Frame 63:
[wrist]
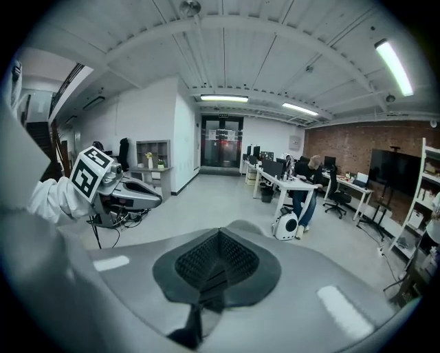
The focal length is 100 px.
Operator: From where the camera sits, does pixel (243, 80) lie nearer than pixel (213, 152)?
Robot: yes
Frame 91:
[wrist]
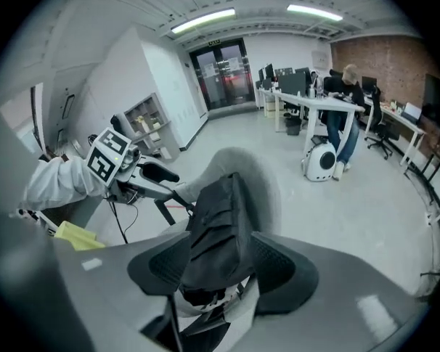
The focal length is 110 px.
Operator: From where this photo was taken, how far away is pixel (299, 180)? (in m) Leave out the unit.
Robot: 1.07
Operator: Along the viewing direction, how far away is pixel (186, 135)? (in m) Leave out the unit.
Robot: 2.36
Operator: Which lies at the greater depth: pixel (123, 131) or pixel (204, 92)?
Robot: pixel (204, 92)
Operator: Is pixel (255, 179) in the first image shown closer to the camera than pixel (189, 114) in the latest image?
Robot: no
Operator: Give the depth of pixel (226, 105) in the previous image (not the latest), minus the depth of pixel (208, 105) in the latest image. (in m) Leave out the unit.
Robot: -0.48
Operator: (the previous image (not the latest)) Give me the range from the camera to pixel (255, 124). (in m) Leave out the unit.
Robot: 4.05
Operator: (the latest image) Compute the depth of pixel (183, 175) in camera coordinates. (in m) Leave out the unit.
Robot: 1.63
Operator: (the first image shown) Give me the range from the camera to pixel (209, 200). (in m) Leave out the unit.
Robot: 2.30
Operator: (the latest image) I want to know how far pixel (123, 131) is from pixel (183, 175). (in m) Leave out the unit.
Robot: 1.98
